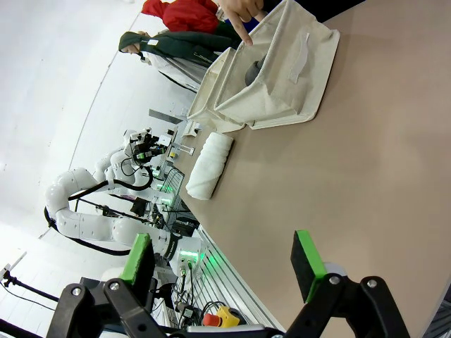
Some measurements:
Hey, how wide's the white towel?
That'd be about 8.5 centimeters.
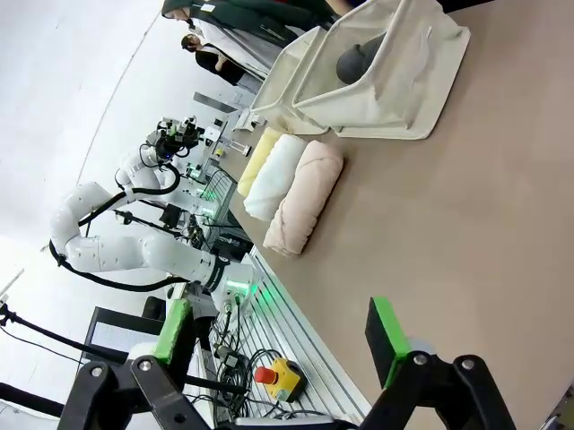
Hey, how wide's the pink towel?
That'd be about 6.9 centimeters.
